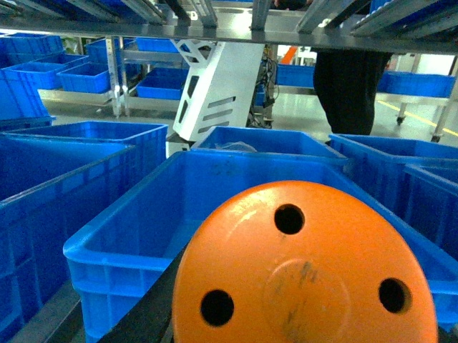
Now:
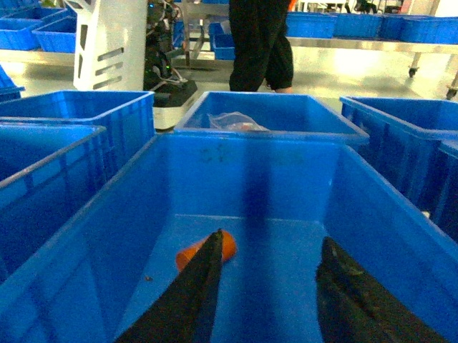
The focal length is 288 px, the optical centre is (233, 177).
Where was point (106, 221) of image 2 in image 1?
[147, 199]
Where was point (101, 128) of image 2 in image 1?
[132, 146]
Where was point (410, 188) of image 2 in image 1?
[384, 204]
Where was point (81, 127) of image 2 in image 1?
[114, 144]
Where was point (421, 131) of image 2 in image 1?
[390, 156]
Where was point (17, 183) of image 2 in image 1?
[78, 175]
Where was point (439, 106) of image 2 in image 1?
[415, 144]
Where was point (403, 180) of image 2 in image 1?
[379, 196]
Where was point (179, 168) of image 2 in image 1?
[193, 180]
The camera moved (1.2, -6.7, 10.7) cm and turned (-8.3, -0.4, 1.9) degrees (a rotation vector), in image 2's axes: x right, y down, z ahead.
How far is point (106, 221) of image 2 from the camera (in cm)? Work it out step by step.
Same point in image 1: (147, 199)
Lens distortion: small
Corrected for the turn = (147, 199) rotated by (8.3, 0.4, -1.9) degrees = (149, 160)
Disparity in y = 160 - 221 = -61 px
Pixels from centre = 160 - 177 = -17 px
Depth = (focal length * move down - pixels from centre * move ahead) / disparity = (288 * (-6.7) - (-17) * 10.7) / (-61) = (-1929.6 - (-181.9)) / (-61) = -1747.7 / (-61) = 28.7 cm
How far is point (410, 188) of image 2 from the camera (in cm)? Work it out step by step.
Same point in image 1: (384, 204)
Lens distortion: small
Corrected for the turn = (384, 204) rotated by (8.3, 0.4, -1.9) degrees = (386, 157)
Disparity in y = 157 - 188 = -31 px
Pixels from centre = 157 - 177 = -20 px
Depth = (focal length * move down - pixels from centre * move ahead) / disparity = (288 * (-6.7) - (-20) * 10.7) / (-31) = (-1929.6 - (-214)) / (-31) = -1715.6 / (-31) = 55.3 cm
